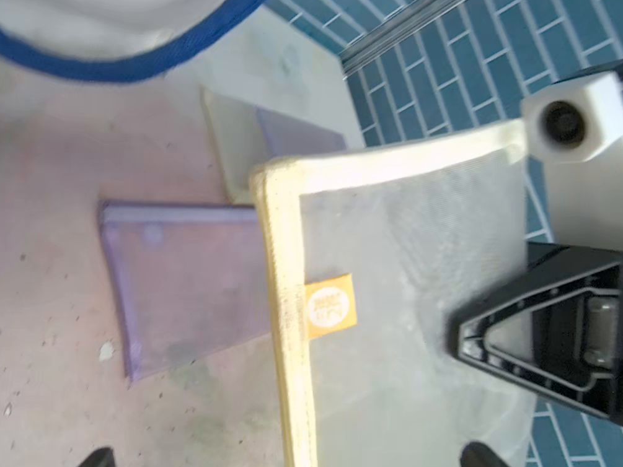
Assuming they are the same real size, which would fill less of this camera's frame, the pencil pouch at pixel column 390, row 319 or the purple pouch at pixel column 184, row 292?
Answer:
The purple pouch.
If a spotlight sweeping sideways lit the pencil pouch at pixel column 390, row 319 first and then the purple pouch at pixel column 184, row 292, which way was it moving, left or right?
Answer:
Left.
For a person standing where the camera is and facing the same way, which hand, left or right, is nearer to the purple pouch at pixel column 184, row 292?
Answer:
Left.
